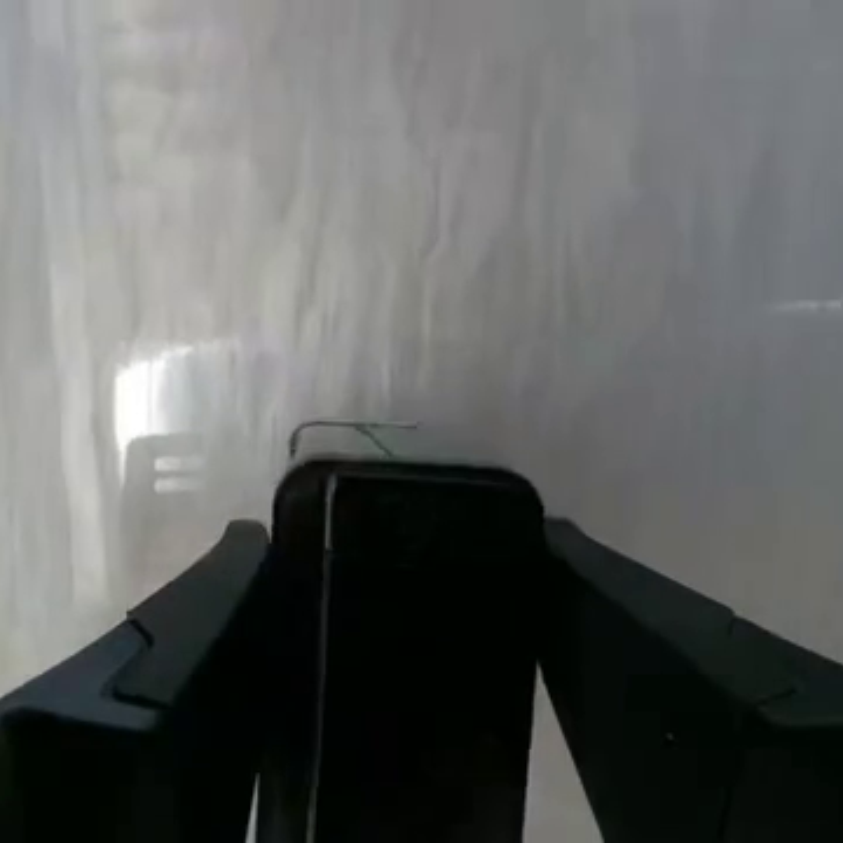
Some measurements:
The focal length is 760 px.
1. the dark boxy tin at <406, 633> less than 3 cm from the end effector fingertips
Yes
